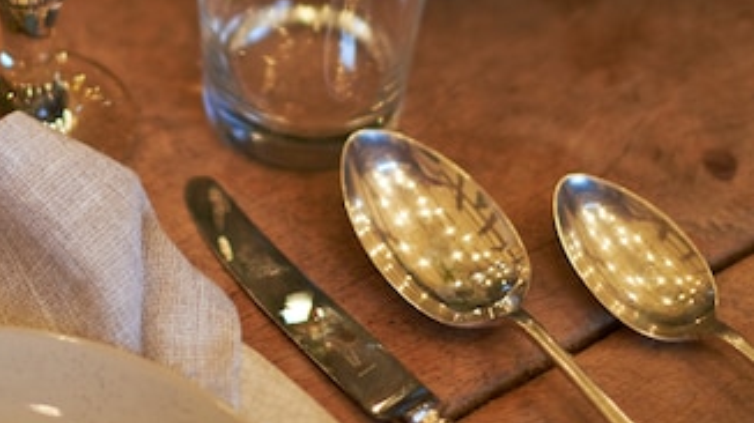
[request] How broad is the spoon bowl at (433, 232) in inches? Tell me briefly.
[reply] About 1.5 inches across.
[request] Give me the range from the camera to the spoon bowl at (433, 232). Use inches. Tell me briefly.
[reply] Its depth is about 30.5 inches.
